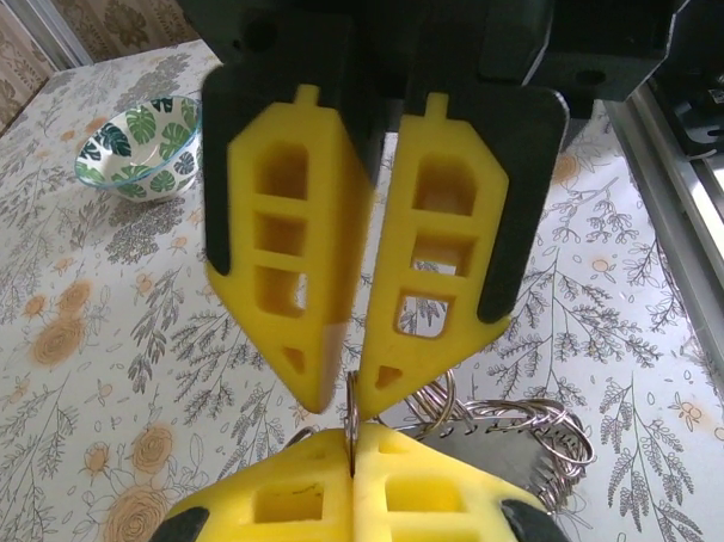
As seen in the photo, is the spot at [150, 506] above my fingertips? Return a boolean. False
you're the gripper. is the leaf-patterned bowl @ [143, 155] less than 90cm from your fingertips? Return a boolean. True
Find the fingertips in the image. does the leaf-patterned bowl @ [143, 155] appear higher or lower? Higher
